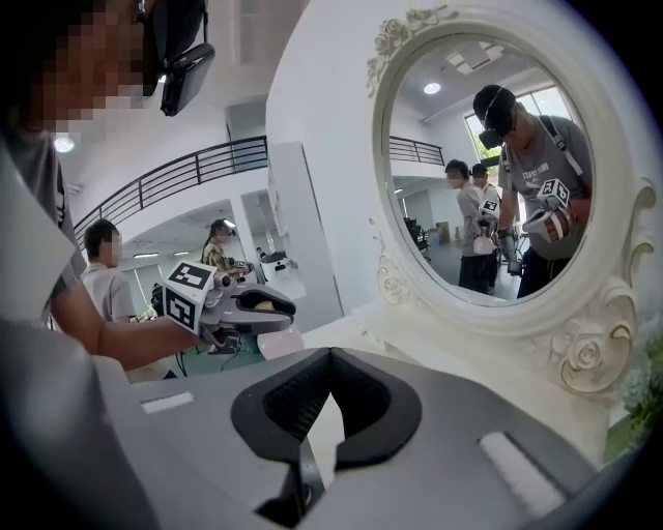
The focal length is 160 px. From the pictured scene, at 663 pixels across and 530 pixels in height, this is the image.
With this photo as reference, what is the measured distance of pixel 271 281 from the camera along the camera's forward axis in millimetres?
2015

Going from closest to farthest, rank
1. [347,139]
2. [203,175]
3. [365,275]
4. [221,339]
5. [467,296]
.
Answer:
1. [221,339]
2. [467,296]
3. [347,139]
4. [365,275]
5. [203,175]

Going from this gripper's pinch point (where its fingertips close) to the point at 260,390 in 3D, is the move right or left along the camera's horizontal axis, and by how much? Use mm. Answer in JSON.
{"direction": "left", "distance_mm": 21}

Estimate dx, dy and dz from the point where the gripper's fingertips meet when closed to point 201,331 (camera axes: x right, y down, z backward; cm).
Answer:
(-18.1, 4.2, -7.3)

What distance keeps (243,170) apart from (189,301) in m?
3.672

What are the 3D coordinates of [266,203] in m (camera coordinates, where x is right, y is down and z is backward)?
(-1.555, -1.506, -3.465)

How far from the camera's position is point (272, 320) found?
0.210 metres

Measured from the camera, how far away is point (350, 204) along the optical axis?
0.628 metres

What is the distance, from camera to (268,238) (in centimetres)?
443.9

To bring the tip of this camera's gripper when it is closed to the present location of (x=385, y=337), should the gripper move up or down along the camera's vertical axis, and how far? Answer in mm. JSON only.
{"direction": "down", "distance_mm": 150}

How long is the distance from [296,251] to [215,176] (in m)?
3.104

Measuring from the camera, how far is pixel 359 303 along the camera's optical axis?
90.3 cm

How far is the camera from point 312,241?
45.05 inches

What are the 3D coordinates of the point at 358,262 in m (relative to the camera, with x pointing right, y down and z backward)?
(0.130, -0.017, -0.738)

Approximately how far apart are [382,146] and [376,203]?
0.168 m

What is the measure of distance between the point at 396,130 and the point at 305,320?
4.151 feet

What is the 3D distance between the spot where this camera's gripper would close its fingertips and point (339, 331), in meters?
0.605

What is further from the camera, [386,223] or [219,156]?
[219,156]

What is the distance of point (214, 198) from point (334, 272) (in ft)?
9.800

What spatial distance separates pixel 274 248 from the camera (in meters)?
4.499

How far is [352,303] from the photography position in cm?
102.4

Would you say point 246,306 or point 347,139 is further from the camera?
point 347,139

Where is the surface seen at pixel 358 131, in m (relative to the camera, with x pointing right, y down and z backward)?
(0.085, -0.420, -0.399)

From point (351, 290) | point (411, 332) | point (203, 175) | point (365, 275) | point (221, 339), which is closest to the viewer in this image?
point (221, 339)

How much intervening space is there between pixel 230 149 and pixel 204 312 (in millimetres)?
4033

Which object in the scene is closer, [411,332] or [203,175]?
[411,332]

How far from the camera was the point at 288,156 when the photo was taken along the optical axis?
100.4cm
